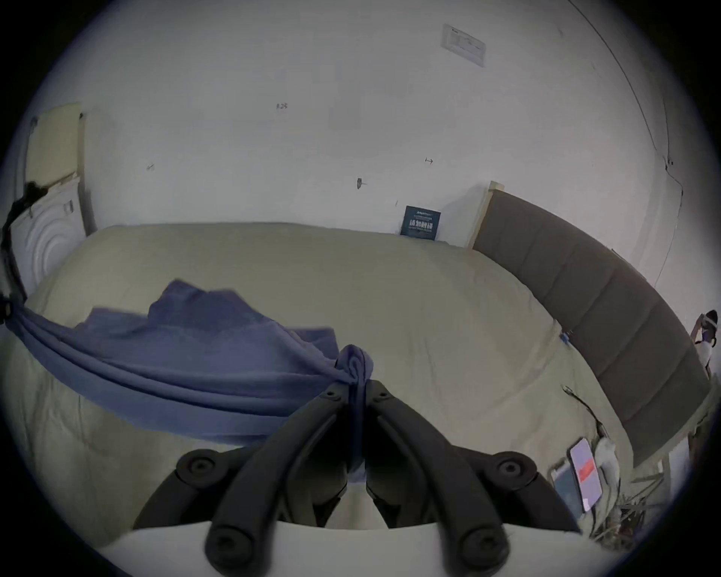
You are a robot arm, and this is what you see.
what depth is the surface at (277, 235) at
26.1 in
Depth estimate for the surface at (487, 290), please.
22.0 in
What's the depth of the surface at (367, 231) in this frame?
35.7 in
